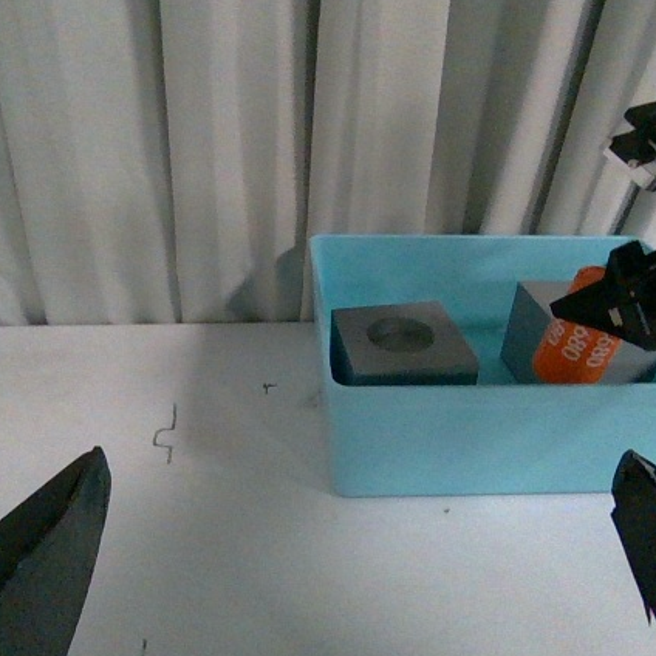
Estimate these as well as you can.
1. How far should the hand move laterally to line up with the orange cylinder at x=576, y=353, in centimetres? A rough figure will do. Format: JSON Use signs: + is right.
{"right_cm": 19}
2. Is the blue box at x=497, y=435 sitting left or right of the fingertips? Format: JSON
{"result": "right"}
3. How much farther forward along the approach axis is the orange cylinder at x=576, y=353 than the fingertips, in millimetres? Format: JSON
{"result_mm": 288}
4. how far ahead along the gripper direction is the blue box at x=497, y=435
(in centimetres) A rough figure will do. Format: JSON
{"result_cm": 23}
